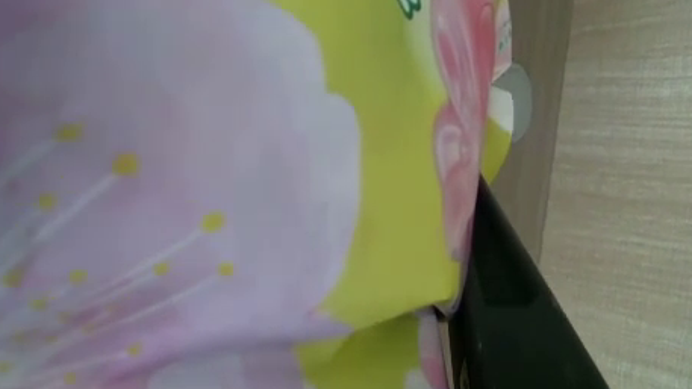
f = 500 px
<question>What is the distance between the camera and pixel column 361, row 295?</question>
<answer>Estimated at 6.9 cm.</answer>
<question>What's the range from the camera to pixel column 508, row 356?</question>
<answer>Around 7.4 cm.</answer>
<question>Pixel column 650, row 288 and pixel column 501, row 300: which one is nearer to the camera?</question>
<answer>Pixel column 501, row 300 is closest.</answer>
